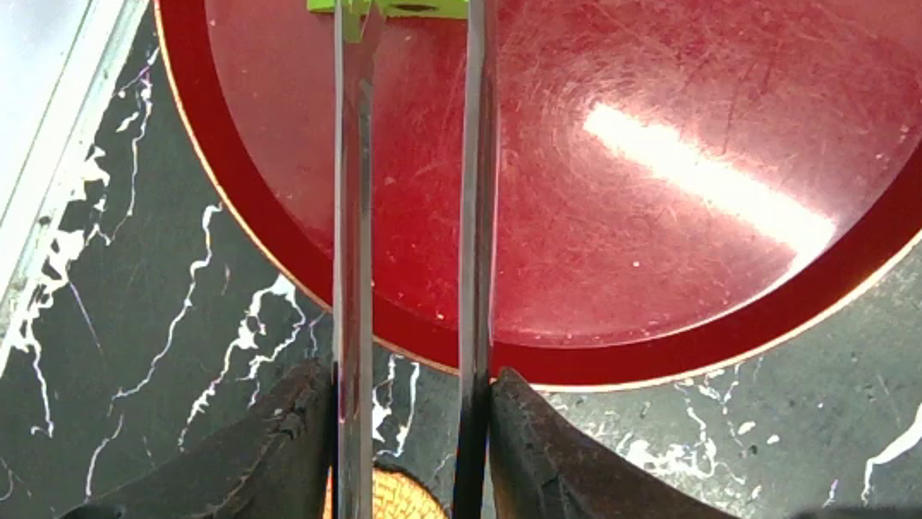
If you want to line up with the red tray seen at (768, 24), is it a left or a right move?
right
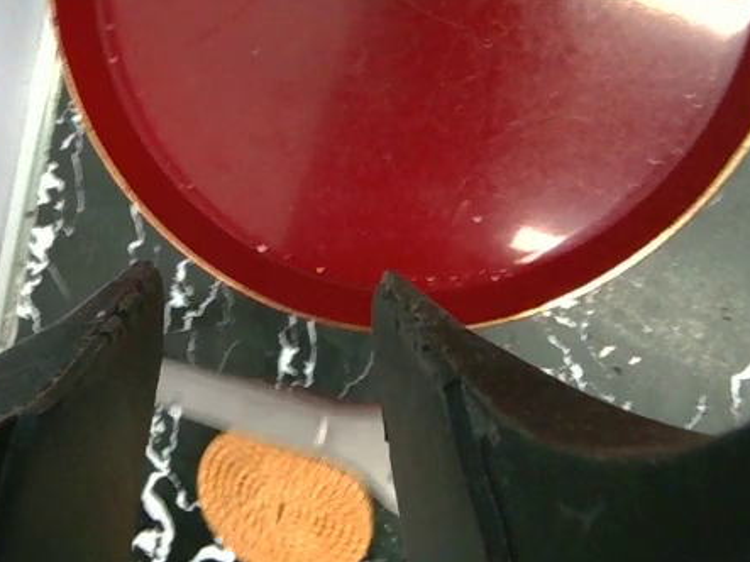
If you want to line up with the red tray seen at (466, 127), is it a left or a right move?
right
